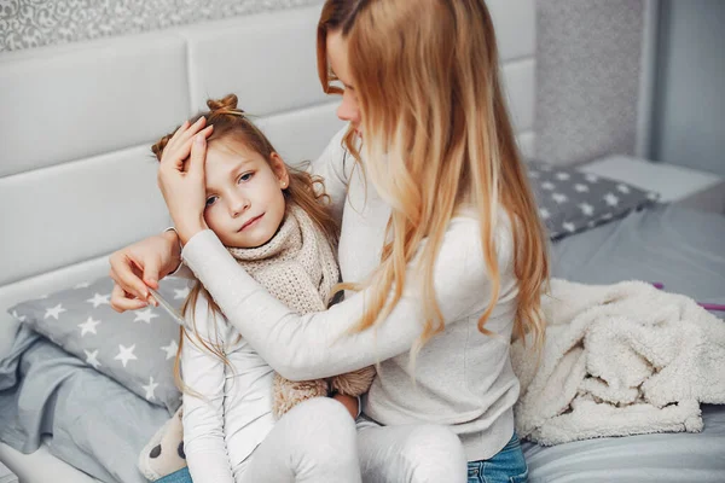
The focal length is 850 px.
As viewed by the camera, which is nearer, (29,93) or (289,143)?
(29,93)

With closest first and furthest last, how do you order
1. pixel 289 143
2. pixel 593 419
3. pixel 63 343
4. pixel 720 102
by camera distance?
pixel 593 419, pixel 63 343, pixel 289 143, pixel 720 102

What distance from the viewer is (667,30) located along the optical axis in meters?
3.06

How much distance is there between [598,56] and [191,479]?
2176mm

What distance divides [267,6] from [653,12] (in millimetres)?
1561

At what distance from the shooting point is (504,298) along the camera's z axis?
1.23 meters

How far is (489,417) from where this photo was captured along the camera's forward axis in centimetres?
128

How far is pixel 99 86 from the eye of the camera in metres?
1.76

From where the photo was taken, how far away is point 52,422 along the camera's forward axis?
5.25 ft

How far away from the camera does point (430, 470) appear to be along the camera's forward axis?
3.67 feet

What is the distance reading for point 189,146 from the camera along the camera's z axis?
1.22 meters

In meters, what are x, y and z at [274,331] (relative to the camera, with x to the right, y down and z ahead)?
(-0.12, 0.12, 1.15)

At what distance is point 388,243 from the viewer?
1.23m

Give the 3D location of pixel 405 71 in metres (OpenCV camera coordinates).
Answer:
(0.06, -0.22, 1.09)

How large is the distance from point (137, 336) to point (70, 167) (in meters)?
0.42

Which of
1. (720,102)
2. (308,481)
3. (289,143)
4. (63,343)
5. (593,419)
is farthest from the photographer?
(720,102)

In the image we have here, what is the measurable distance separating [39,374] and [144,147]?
54 cm

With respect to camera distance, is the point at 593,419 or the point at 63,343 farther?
the point at 63,343

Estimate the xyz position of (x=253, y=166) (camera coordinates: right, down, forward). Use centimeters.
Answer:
(-16, -11, 128)

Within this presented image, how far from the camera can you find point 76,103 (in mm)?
1741

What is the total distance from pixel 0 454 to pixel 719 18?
2.58m

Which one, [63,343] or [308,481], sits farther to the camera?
[63,343]

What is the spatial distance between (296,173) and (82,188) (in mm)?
601
